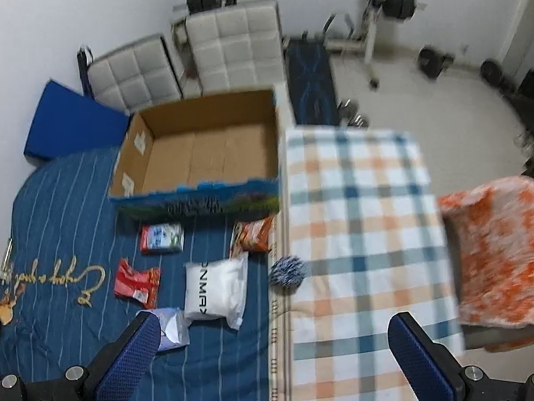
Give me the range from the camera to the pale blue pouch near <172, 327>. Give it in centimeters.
Its depth is about 43.2 cm.
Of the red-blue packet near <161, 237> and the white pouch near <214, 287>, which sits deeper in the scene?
That's the red-blue packet.
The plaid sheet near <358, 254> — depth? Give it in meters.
It's roughly 0.487 m from the lens.
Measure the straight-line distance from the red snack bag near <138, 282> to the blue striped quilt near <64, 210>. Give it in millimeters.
It's about 358 mm.
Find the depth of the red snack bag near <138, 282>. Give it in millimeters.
Estimated at 472 mm.
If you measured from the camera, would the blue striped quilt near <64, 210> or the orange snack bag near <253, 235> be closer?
Looks like the orange snack bag.
